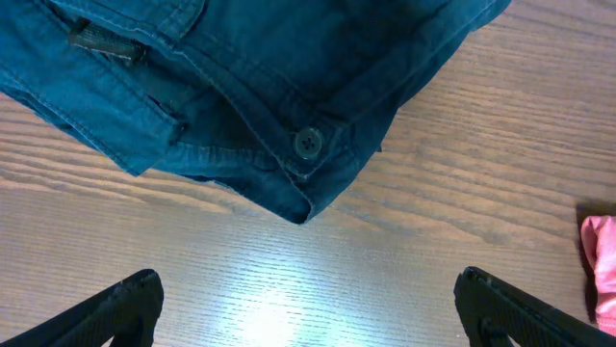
What is the fingertip distance to the red cloth at column 598, row 232 (inches)? Digits only.
Answer:
11.8
Looking at this frame, how far are the fingertips from the dark navy denim garment at column 270, row 82 (inches)? Digits only.
Answer:
4.1
